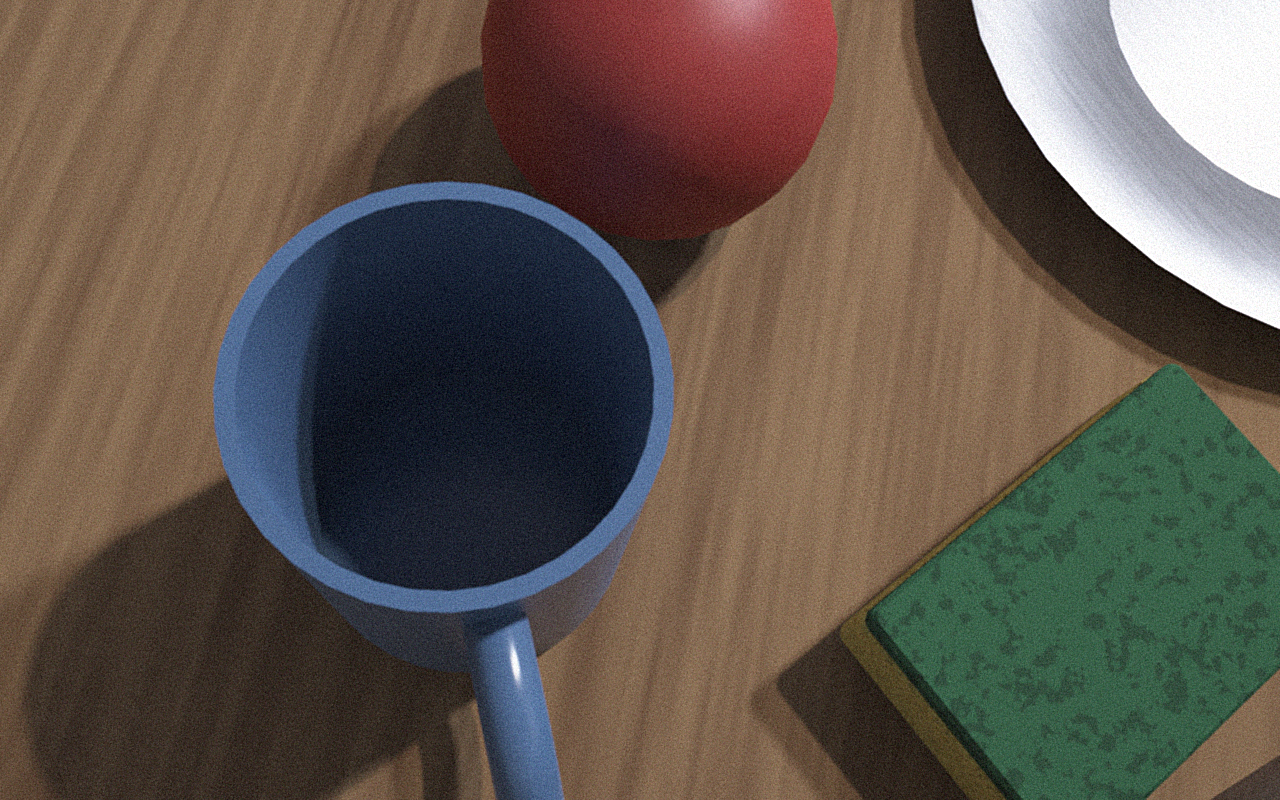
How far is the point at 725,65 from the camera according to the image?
219 millimetres

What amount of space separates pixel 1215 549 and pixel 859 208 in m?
0.110

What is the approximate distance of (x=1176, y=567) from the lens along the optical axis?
236mm

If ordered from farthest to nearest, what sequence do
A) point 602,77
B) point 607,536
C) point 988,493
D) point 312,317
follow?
point 988,493 → point 602,77 → point 312,317 → point 607,536

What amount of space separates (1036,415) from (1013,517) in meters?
0.044

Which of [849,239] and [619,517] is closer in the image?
[619,517]

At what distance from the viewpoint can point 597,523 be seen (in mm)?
250

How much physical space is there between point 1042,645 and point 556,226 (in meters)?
0.126

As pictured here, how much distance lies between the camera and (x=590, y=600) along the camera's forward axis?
0.221 meters

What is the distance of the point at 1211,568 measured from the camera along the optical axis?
0.237 meters

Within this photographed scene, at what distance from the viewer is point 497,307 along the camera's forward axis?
0.223 m

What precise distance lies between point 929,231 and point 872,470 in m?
0.063

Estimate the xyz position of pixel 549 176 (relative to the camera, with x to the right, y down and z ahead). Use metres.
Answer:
(-0.018, -0.045, 0.239)

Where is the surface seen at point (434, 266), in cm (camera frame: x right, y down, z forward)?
(-3.6, -2.3, 20.6)

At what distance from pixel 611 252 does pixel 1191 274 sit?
0.515 ft

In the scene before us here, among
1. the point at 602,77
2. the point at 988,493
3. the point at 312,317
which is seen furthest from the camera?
the point at 988,493

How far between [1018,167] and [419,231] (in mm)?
168

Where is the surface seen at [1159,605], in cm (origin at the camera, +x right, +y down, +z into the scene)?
(10.3, 4.1, 23.4)

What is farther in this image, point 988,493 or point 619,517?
point 988,493

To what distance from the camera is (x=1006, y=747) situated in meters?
0.222

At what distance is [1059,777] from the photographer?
221 mm

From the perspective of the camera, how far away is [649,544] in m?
0.254
